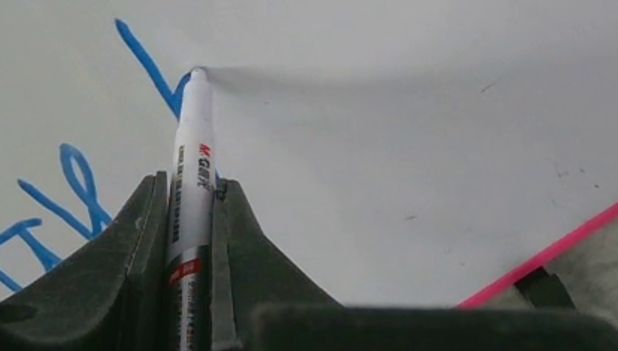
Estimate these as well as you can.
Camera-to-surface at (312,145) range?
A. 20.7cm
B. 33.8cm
A. 20.7cm
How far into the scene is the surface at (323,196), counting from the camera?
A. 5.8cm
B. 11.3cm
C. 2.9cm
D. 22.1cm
D. 22.1cm
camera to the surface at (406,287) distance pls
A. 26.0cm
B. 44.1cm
A. 26.0cm
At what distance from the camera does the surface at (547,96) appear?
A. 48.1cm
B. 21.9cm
B. 21.9cm
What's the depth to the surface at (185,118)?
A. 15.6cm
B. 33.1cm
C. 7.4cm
A. 15.6cm
